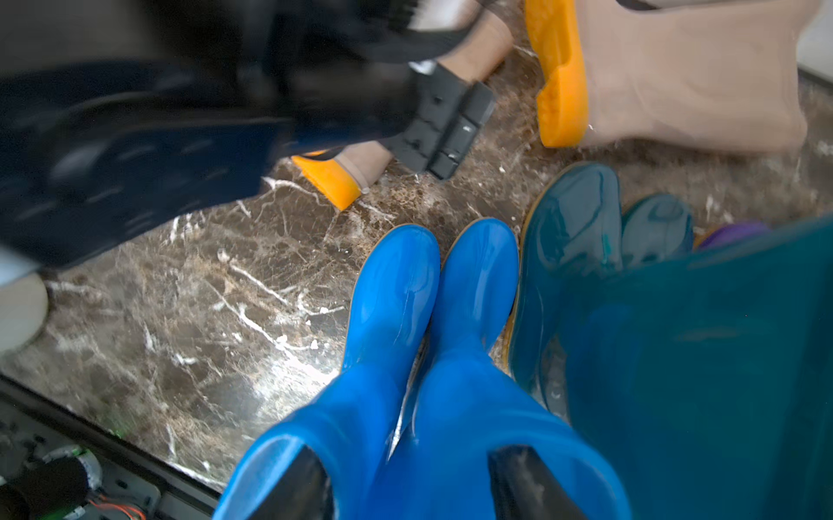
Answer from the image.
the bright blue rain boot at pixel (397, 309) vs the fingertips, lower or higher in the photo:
higher
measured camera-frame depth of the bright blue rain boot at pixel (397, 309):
0.271 metres
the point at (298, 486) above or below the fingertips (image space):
below
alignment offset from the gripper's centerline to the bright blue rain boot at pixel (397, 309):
left by 0.018 metres, down by 0.073 metres
